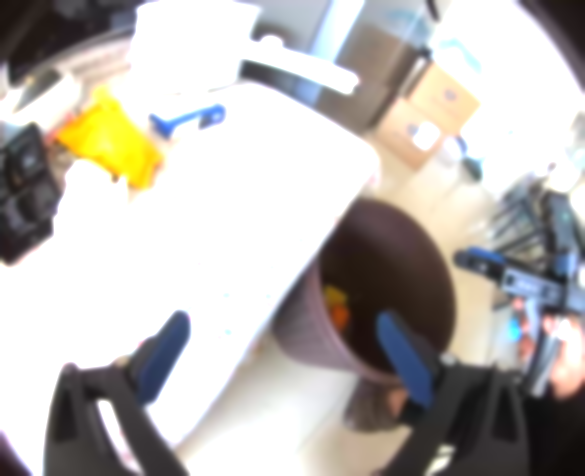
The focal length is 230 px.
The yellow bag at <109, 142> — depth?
5.7 inches.

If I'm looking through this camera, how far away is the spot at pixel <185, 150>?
8.6 inches.

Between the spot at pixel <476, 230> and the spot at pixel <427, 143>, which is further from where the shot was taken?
The spot at pixel <476, 230>.

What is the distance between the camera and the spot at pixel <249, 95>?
13.3 inches.

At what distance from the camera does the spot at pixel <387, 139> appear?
41.5 inches.

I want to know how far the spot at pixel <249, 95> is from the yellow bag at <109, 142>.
11.0 inches.

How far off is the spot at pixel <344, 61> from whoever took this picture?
15.1 inches.

